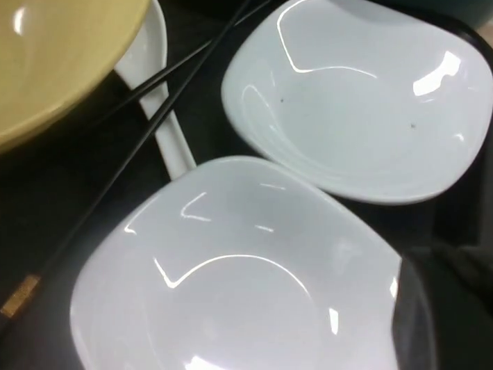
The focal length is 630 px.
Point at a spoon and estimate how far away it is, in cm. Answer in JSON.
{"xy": [144, 61], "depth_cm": 37.4}
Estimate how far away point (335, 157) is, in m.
0.341
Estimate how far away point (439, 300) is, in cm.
9.3
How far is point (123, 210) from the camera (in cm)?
31.9
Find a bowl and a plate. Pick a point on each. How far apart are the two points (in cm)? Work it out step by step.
Bowl: pixel (357, 90), depth ≈ 37.0 cm
Plate: pixel (239, 275), depth ≈ 29.4 cm
Offset across the image ≈ 11.6 cm
Depth offset = 37.0 - 29.4 = 7.6 cm
Total distance = sqrt(offset across the image^2 + depth offset^2) = sqrt(11.6^2 + 7.6^2) = 13.9 cm
